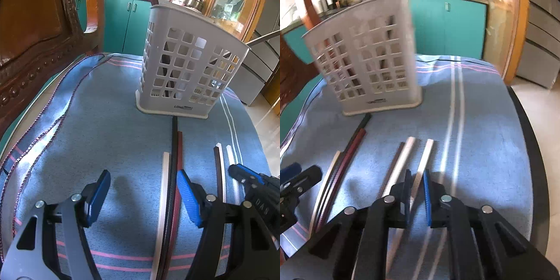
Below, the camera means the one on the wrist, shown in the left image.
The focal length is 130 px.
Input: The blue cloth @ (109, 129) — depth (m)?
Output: It's roughly 0.168 metres from the lens.
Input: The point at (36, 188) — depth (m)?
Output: It's roughly 0.097 metres from the lens.
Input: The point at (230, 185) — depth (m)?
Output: It's roughly 0.147 metres from the lens.
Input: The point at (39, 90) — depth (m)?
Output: It's roughly 0.107 metres from the lens.
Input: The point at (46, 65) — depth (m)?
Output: It's roughly 0.107 metres from the lens.
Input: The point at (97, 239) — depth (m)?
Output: It's roughly 0.093 metres from the lens.
